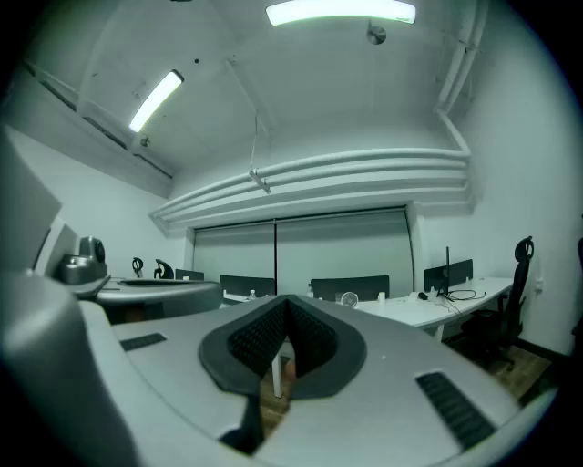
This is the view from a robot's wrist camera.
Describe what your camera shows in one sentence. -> A wide-angle view past a grey gripper with black pads shows an office with white desks, dark monitors or panels, black chairs, covered windows, white pipes and bright ceiling lights.
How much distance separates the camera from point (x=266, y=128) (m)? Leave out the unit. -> 1.78
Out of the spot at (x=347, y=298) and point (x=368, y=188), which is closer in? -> spot at (x=347, y=298)
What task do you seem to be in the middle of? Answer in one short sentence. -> No clear task is under way; the gripper seems to be idle in an office, with nothing plainly held.
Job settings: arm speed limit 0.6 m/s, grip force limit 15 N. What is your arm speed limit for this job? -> 0.6 m/s
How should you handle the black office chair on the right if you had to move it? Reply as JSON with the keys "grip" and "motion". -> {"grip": "hold the backrest firmly", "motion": "push it slowly along the floor, keeping clear of the desk and cables"}
